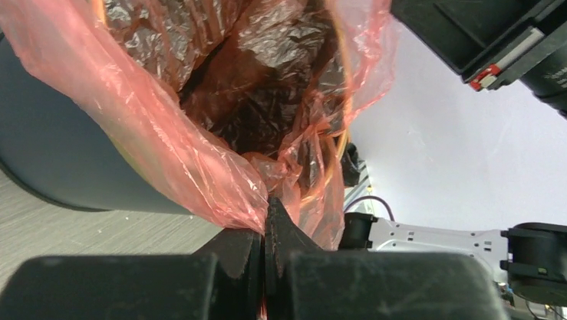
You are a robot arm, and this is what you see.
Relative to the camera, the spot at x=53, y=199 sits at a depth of 0.33 meters.
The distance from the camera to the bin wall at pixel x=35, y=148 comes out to 0.26 meters.
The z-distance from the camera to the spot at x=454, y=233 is 0.52 meters.
